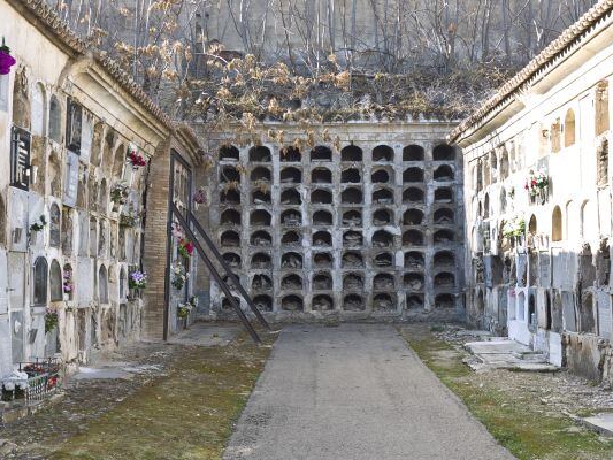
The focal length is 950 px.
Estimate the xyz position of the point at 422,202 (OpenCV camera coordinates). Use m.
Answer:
(2.42, -0.56, 19.72)

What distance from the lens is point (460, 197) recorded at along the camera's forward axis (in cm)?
1964

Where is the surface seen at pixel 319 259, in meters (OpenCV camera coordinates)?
(0.27, 0.62, 20.06)

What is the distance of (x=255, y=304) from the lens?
1996 cm

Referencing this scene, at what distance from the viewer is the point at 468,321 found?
62.0 feet

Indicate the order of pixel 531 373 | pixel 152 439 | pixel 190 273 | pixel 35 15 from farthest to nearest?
pixel 190 273 > pixel 531 373 > pixel 35 15 > pixel 152 439

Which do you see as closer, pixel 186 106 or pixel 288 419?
pixel 288 419

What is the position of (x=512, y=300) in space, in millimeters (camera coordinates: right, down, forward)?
(3317, 1140, 15279)

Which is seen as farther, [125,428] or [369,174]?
[369,174]

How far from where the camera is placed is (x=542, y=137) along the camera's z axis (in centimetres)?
1347

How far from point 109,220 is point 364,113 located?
778 cm

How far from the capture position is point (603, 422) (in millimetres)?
7940

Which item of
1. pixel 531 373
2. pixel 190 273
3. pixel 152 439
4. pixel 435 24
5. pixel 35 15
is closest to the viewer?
pixel 152 439

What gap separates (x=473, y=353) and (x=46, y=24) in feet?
24.6

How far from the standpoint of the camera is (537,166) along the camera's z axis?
13.6 m

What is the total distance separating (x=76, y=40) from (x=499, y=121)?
7939 mm

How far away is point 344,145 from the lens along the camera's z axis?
19887mm

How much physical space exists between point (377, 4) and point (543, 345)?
1399cm

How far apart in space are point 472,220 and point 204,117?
19.8ft

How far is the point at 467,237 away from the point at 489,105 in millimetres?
4398

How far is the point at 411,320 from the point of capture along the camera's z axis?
1971 cm

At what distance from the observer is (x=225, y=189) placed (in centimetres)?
1965

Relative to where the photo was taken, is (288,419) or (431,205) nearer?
(288,419)
